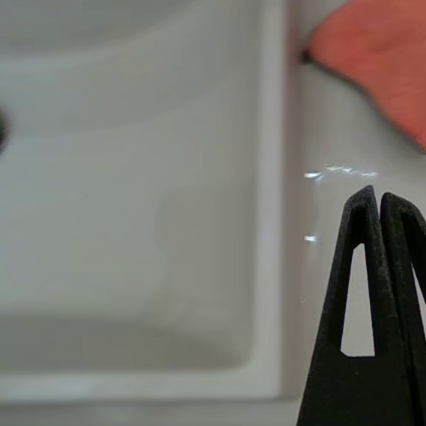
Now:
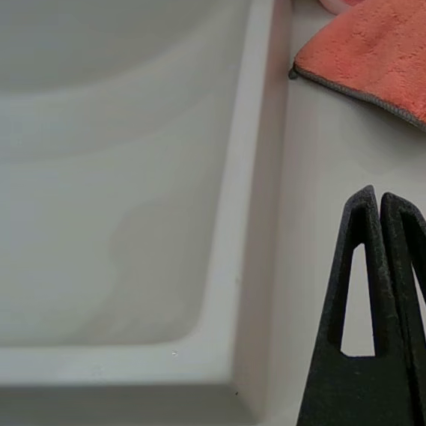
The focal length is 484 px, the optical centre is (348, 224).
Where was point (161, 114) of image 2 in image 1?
[180, 84]
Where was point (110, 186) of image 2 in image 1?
[145, 165]
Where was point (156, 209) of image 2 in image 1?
[190, 192]
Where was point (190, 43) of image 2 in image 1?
out of view
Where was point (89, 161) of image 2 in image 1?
[120, 135]
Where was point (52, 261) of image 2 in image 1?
[110, 241]
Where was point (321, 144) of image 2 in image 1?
[336, 139]
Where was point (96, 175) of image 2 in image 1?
[130, 152]
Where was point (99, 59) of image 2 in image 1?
[108, 17]
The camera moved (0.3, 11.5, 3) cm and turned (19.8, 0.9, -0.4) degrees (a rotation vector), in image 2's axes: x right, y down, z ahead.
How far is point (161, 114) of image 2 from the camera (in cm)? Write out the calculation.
In image 1: (180, 84)
Lens distortion: small
Corrected for the turn = (180, 84) rotated by (-19.8, -0.9, 0.4) degrees = (178, 254)
Parallax in y = 254 - 114 = 140 px
Pixels from centre = 254 - 224 = 30 px
Depth = (focal length · move down - pixels from centre · move ahead) / parallax = (484 · 11.5 - 30 · 3) / 140 = (5566 - 90) / 140 = 5476 / 140 = 39.1 cm
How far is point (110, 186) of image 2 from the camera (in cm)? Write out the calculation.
In image 1: (145, 165)
Lens distortion: small
Corrected for the turn = (145, 165) rotated by (-19.8, -0.9, 0.4) degrees = (132, 333)
Parallax in y = 333 - 186 = 147 px
Pixels from centre = 333 - 224 = 109 px
Depth = (focal length · move down - pixels from centre · move ahead) / parallax = (484 · 11.5 - 109 · 3) / 147 = (5566 - 327) / 147 = 5239 / 147 = 35.6 cm
